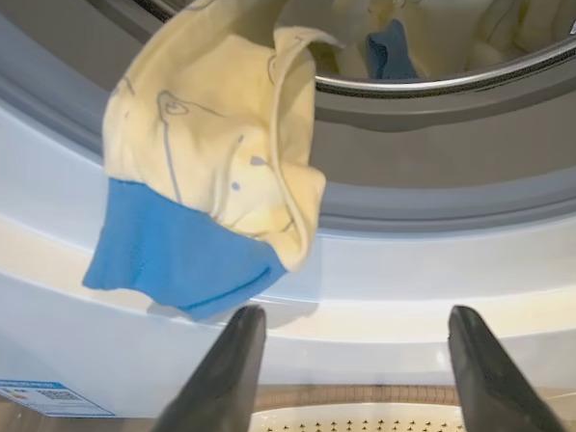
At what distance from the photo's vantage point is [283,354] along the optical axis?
0.949 feet

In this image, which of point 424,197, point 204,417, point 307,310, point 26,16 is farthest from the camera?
point 307,310

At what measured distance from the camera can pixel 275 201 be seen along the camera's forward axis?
17.7 centimetres

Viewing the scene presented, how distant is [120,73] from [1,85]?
0.117ft

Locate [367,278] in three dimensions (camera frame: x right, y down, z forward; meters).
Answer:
(0.041, 0.032, 0.240)

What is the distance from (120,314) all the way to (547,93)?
0.237m

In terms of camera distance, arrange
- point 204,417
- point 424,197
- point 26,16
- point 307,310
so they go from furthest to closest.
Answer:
point 307,310 → point 424,197 → point 26,16 → point 204,417

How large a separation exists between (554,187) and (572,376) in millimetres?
195

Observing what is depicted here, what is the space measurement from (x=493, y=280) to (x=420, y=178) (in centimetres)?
7.8

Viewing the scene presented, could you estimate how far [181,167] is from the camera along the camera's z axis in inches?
6.69

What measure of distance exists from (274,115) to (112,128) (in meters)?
0.056

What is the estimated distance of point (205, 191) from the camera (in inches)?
6.81

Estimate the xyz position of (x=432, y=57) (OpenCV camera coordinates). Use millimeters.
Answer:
(101, -111, 328)

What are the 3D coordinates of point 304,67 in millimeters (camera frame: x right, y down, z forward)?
(8, -70, 230)

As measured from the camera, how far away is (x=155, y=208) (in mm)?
175

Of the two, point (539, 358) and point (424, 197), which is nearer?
point (424, 197)

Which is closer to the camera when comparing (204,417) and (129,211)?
(204,417)

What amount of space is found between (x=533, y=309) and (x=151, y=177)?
7.91 inches

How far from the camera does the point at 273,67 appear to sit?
0.222 meters

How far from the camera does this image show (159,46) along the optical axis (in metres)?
0.186

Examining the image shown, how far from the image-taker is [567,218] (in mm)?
189

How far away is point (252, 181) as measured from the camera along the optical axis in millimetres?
177
